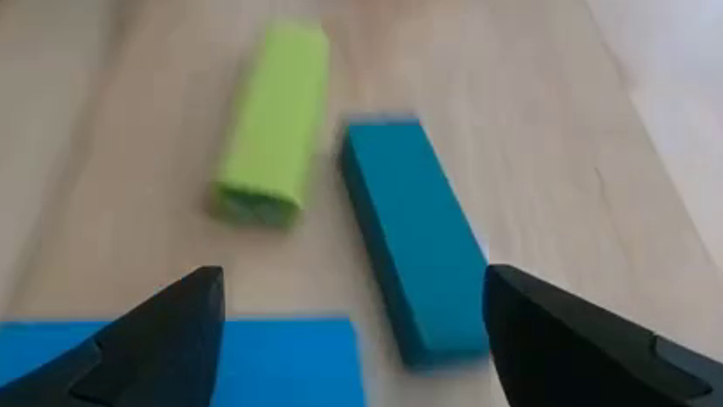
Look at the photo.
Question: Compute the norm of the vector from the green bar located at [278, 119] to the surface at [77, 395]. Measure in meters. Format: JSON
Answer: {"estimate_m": 0.113}

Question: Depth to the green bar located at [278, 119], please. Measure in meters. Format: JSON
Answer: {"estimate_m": 0.162}

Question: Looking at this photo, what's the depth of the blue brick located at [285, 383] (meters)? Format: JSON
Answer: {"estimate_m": 0.116}

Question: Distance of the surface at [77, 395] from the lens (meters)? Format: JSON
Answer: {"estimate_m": 0.058}

